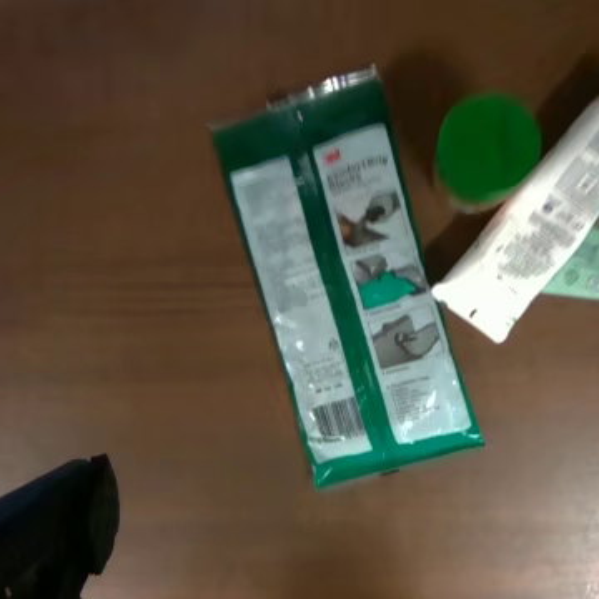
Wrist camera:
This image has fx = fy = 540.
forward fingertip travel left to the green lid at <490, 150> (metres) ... 0.277
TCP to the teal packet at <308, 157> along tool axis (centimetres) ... 35.6
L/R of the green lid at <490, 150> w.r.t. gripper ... right
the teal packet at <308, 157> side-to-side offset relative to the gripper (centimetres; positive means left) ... +4.9
